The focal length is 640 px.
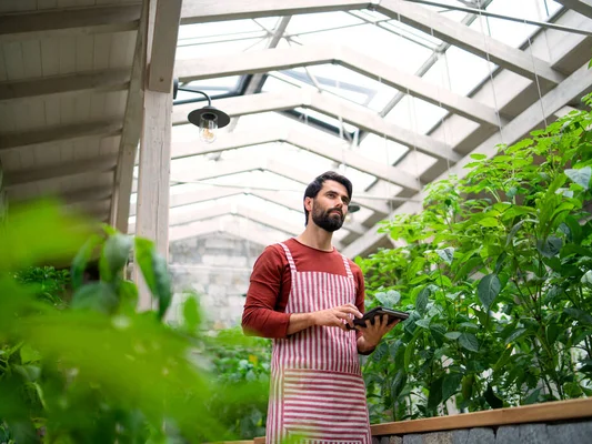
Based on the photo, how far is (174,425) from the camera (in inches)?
11.9

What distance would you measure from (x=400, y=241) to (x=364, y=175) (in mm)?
1660

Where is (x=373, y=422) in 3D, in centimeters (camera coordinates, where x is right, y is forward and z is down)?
(35, 287, 90)

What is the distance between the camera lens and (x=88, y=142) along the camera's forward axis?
22.5 ft

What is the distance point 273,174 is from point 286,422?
369 inches

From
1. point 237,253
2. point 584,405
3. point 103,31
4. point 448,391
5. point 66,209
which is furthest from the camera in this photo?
point 237,253

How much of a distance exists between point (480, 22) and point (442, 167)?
2.24 m

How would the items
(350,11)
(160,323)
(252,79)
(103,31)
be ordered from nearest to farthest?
(160,323) → (103,31) → (350,11) → (252,79)

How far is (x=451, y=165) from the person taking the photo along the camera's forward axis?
25.7 feet

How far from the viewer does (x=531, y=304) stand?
202cm

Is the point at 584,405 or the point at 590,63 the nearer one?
the point at 584,405

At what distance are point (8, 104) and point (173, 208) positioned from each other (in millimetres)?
6147

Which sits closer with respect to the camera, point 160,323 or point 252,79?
point 160,323

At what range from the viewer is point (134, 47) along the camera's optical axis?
5.46 metres

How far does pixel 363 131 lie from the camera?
9.07 meters

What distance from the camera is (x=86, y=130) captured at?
20.9 ft

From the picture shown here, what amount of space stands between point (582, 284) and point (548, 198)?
0.37 metres

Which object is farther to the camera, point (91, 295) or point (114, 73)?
point (114, 73)

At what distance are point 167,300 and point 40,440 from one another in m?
0.17

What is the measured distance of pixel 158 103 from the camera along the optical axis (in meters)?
4.02

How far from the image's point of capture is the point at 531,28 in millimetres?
6297

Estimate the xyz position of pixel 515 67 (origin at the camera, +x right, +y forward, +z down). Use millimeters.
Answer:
(2083, 6098, -1468)

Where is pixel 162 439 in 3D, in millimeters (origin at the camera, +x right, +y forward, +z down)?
(-71, 341, 116)
